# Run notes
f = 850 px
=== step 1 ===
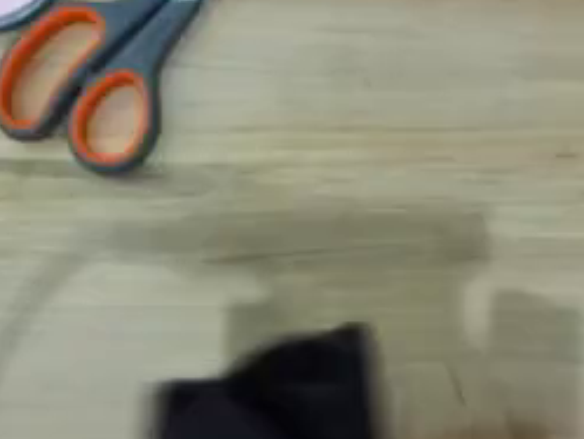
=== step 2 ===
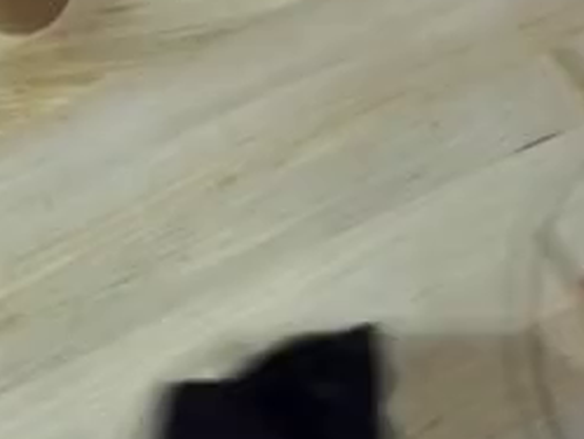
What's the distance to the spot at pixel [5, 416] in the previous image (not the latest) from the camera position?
15 inches
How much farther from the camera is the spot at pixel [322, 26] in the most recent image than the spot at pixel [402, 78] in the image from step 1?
4 inches
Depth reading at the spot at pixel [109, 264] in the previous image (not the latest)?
16 inches
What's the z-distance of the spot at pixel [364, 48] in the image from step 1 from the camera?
16 inches
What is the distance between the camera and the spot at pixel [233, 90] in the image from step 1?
16 inches
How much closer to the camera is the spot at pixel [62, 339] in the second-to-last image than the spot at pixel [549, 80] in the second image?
4 inches
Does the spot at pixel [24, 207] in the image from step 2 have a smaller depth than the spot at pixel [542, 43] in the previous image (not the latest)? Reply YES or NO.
NO
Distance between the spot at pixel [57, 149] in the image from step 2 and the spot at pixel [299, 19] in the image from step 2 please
6 inches
